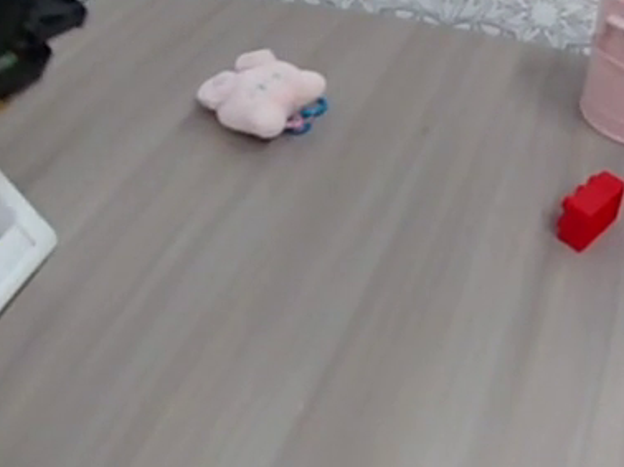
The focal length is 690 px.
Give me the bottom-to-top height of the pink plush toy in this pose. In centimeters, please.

4.4

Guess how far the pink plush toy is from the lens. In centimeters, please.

49.0

